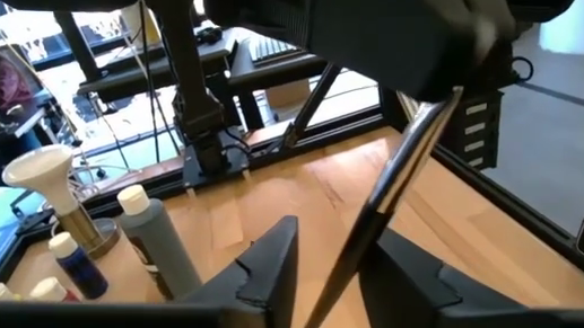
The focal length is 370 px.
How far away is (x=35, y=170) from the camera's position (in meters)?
0.512

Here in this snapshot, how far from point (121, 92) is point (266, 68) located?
425 mm

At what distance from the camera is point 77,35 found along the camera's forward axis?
1027 mm

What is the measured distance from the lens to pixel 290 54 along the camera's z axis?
1074 mm

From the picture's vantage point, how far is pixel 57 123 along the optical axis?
207.3 centimetres

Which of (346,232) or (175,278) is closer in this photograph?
(175,278)

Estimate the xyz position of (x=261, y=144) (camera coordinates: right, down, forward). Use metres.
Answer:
(-0.061, -0.038, 0.729)

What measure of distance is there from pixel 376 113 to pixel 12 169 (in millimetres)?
627

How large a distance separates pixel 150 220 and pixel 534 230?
1.433 ft

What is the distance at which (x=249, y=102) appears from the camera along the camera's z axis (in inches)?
42.86

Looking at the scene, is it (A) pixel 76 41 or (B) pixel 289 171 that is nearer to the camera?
(B) pixel 289 171

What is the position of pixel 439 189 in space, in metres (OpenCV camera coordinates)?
(0.214, 0.038, 0.527)

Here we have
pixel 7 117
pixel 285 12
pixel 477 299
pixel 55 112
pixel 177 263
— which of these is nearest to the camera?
pixel 477 299

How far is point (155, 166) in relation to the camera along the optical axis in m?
0.781

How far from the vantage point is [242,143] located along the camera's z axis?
728mm

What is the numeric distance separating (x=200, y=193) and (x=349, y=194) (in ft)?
0.910

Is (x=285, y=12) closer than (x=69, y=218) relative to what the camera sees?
Yes

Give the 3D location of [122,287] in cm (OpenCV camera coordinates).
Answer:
(-23.6, 17.3, 50.3)

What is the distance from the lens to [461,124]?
75.2 cm

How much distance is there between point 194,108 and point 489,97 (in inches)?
22.76

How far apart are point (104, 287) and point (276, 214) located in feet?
0.862

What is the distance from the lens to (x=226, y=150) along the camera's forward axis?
71.6 centimetres

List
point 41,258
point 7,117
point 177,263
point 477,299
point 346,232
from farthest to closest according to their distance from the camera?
1. point 7,117
2. point 41,258
3. point 346,232
4. point 177,263
5. point 477,299
